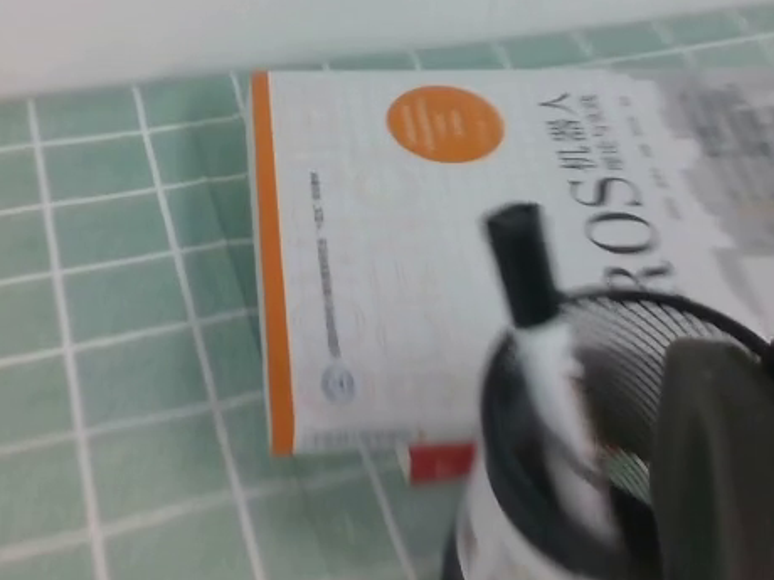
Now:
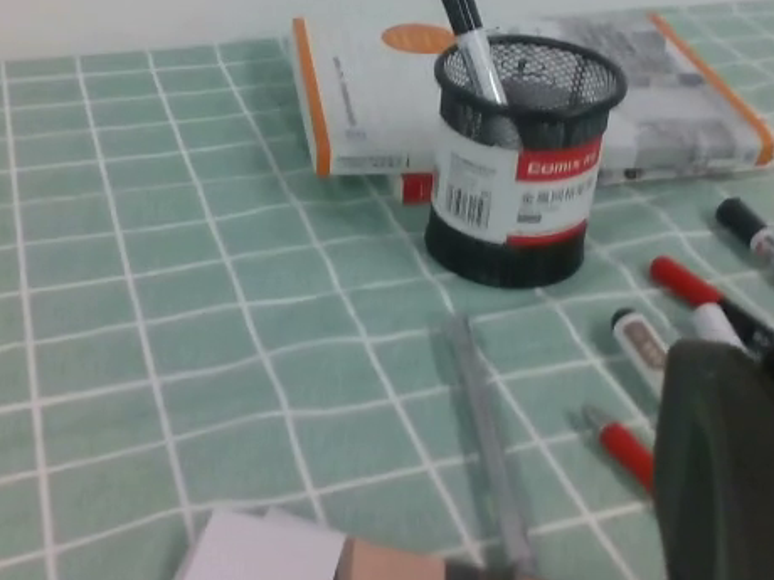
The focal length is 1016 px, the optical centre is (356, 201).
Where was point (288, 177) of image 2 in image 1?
[231, 414]
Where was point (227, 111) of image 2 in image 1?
[146, 247]
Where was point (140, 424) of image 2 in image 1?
out of view
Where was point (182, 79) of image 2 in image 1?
[80, 168]
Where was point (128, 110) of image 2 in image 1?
out of view
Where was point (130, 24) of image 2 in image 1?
out of view
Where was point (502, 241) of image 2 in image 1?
out of view
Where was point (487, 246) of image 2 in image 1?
out of view
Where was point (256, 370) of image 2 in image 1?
out of view
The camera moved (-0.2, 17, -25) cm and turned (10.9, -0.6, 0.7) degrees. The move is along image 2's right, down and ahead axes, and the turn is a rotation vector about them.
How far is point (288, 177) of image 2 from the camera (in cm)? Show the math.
Match in image 1: (231, 414)
Lens distortion: small
With the camera's turn undone = (231, 414) rotated by (-10.9, 0.6, -0.7) degrees = (238, 628)
Parallax in y = 628 - 177 = 451 px
Pixels from centre = 628 - 201 = 427 px
Depth = (focal length × move down - pixels from centre × move ahead) / parallax = (1016 × 17 - 427 × (-25)) / 451 = (17272 - (-10675)) / 451 = 27947 / 451 = 62.0 cm
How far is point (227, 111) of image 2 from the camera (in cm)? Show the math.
Match in image 1: (146, 247)
Lens distortion: small
With the camera's turn undone = (146, 247) rotated by (-10.9, 0.6, -0.7) degrees = (153, 447)
Parallax in y = 447 - 111 = 336 px
Pixels from centre = 447 - 201 = 246 px
Depth = (focal length × move down - pixels from centre × move ahead) / parallax = (1016 × 17 - 246 × (-25)) / 336 = (17272 - (-6150)) / 336 = 23422 / 336 = 69.7 cm
